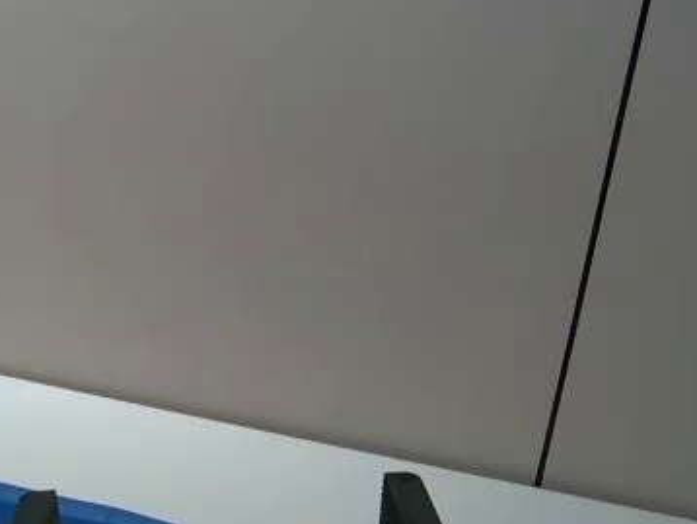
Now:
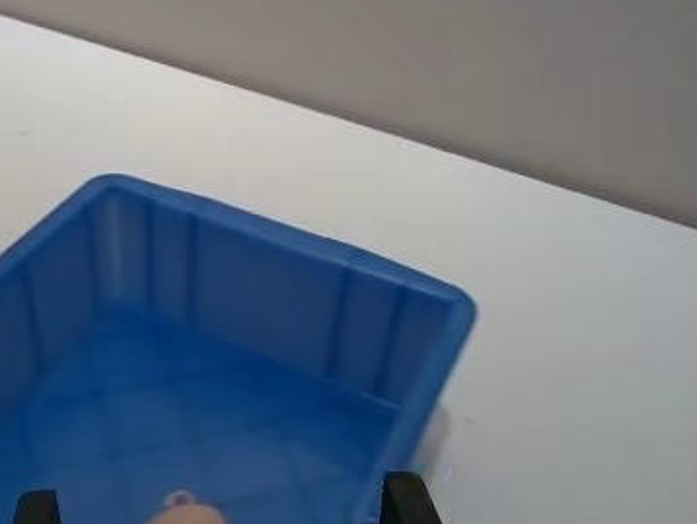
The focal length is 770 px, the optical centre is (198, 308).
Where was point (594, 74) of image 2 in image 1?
[299, 354]
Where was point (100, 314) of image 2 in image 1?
out of view
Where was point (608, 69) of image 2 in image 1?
[306, 349]
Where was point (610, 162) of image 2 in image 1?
[326, 416]
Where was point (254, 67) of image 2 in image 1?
[52, 367]
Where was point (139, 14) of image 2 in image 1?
out of view
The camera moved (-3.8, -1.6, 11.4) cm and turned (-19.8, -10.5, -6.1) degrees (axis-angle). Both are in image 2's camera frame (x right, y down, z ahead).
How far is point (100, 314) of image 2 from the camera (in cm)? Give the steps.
Match in image 1: out of view, so can't triangulate
Estimated depth ~ 38.0 cm
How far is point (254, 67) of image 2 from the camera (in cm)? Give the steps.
Match in image 1: (52, 367)
Lens distortion: small
With the camera's turn undone = (52, 367) rotated by (19.8, 10.5, 6.1) degrees = (202, 88)
Shift in x = 202 - 254 = -52 px
Pixels from centre = 202 - 198 = 4 px
Depth = (focal length * move right - pixels from centre * move ahead) / shift = (770 * (-3.8) - 4 * 11.4) / (-52) = (-2926 - 45.6) / (-52) = -2971.6 / (-52) = 57.1 cm
